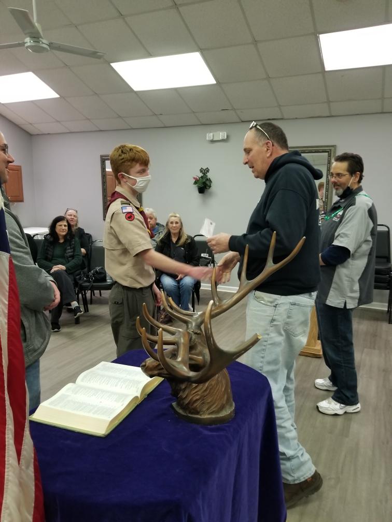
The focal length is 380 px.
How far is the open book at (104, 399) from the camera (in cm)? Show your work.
Opposite edges: (30, 419), (162, 380)
Actual span ≈ 39.6 cm
Span in pixels = sqrt((162 - 30)^2 + (419 - 380)^2) = 138 px
Depth = focal length * actual span / span in pixels = 380 * 39.6 / 138 = 109.0 cm
